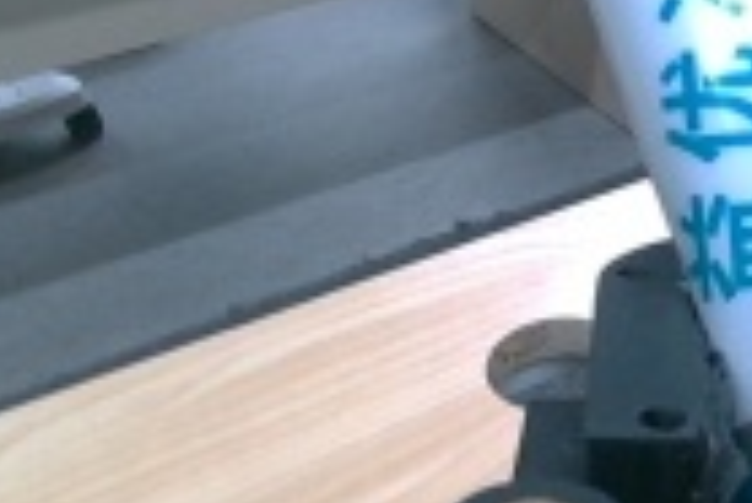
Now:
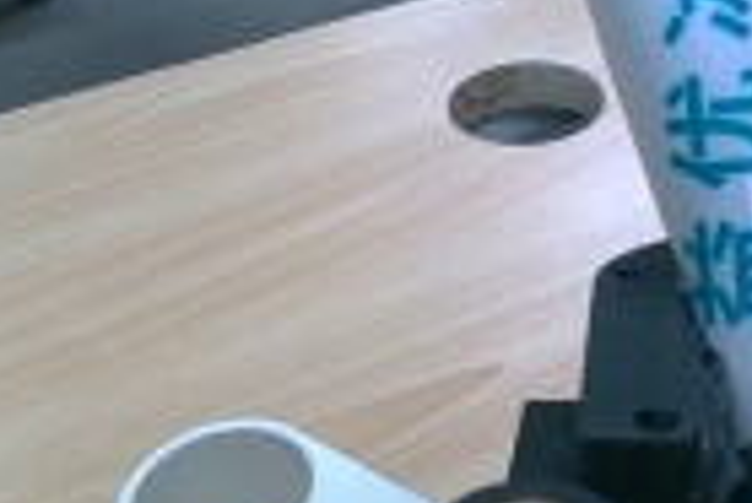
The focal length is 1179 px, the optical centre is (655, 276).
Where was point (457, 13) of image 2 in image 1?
[494, 264]
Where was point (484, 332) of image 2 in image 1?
out of view
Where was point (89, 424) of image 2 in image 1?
out of view
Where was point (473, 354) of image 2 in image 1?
out of view
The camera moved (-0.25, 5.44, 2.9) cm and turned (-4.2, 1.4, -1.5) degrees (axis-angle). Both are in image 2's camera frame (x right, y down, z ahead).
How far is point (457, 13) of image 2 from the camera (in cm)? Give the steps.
In image 1: (494, 264)
Lens distortion: small
With the camera's turn undone = (494, 264) rotated by (4.2, -1.4, 1.5) degrees = (465, 173)
Parallax in y = 173 - 13 = 160 px
Pixels from centre = 173 - 276 = -103 px
Depth = (focal length · move down - pixels from centre · move ahead) / parallax = (1179 · 5.44 - (-103) · 2.9) / 160 = (6413.76 - (-298.7)) / 160 = 6712.46 / 160 = 42.0 cm
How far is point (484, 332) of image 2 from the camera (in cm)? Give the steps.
In image 1: out of view, so can't triangulate
Depth ≈ 29.2 cm
